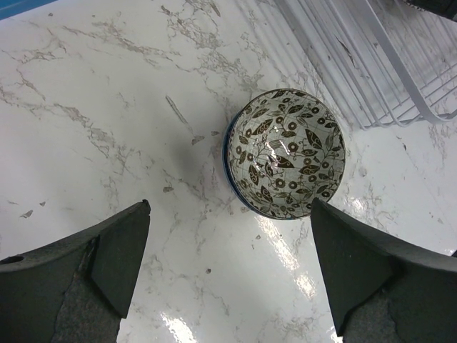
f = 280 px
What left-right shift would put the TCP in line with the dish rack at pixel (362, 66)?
right: 7.1 inches
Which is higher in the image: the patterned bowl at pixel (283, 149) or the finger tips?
the patterned bowl at pixel (283, 149)
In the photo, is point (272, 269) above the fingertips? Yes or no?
no
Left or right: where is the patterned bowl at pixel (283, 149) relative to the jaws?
right
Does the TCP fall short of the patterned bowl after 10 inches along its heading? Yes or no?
no
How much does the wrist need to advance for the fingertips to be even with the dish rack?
10.7 inches
